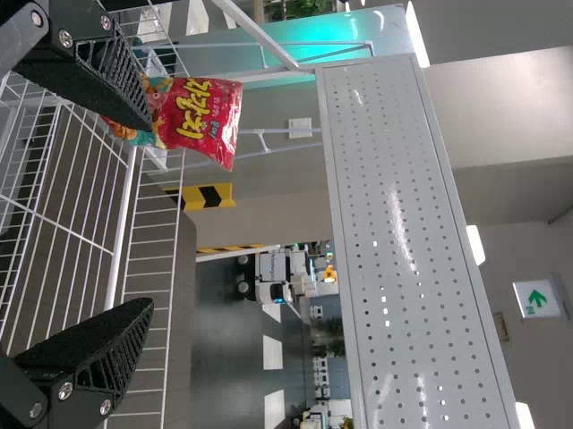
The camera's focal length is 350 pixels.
Give me the range from the camera to the spot at (491, 150). Measure in m.

1.6 m from the camera.

Is the spot at (430, 259) more than 0.82 m from where the picture was taken? Reply YES or NO.

NO

Work out how far the spot at (452, 76) is from the spot at (491, 150). Measure in m.

I get 0.5 m.

What distance separates the spot at (553, 215) from the camera, in m?

Approximately 2.1 m.

Estimate the camera's range to the spot at (452, 76). Measure in m.

The camera is 1.8 m from the spot at (452, 76).

